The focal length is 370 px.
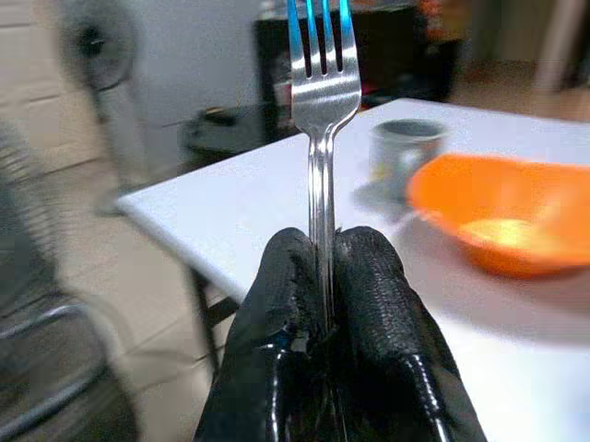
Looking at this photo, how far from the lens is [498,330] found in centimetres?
26.7

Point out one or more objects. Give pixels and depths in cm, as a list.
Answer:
- fork (321, 102): 11.6 cm
- grey cup (402, 153): 38.2 cm
- orange bowl (501, 216): 36.9 cm

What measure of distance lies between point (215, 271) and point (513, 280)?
25.3 centimetres

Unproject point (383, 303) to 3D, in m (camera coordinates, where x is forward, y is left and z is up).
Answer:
(0.063, -0.015, -0.014)

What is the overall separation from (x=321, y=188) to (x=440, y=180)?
29.4 cm

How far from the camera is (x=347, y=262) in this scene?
77 millimetres

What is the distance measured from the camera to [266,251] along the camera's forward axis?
85 millimetres

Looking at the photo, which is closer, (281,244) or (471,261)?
(281,244)

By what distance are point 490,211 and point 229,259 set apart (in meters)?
0.261

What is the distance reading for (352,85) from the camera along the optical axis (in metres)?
0.117

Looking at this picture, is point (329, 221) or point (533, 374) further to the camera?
point (533, 374)

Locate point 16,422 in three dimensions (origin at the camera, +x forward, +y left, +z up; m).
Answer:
(0.467, 0.349, -0.253)

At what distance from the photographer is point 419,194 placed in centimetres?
32.5

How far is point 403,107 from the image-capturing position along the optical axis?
817 millimetres

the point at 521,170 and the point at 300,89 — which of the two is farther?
the point at 521,170

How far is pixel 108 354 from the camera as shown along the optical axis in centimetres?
59.1

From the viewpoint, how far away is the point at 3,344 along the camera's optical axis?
0.536 meters

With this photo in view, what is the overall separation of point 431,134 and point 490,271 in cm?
17.3
